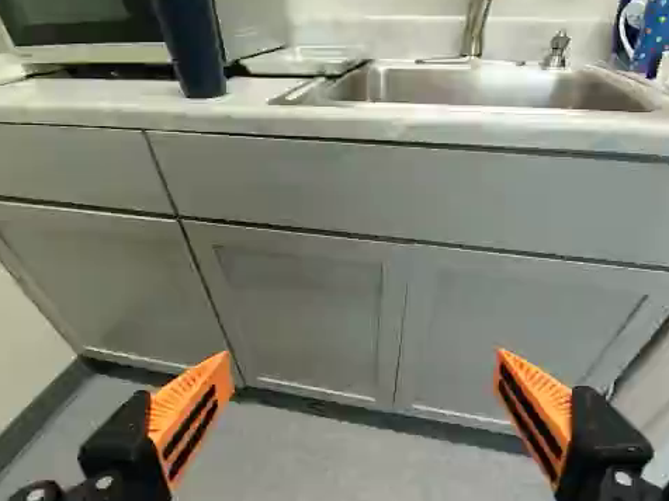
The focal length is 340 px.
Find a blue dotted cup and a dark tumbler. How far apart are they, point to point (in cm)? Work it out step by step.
Blue dotted cup: pixel (665, 32), depth ≈ 64.8 cm
Dark tumbler: pixel (186, 27), depth ≈ 48.5 cm
Gap across the image ≈ 87.9 cm
Depth gap = 64.8 - 48.5 = 16.3 cm
Straight-line distance = √(gap across the image² + depth gap²) = √(87.9² + 16.3²) = 89.4 cm
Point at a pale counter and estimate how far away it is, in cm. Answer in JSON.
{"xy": [96, 103], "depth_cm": 54.4}
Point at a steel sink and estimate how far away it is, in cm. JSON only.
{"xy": [488, 86], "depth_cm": 79.8}
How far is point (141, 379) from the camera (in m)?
1.097
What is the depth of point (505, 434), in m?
0.943
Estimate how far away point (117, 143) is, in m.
0.566
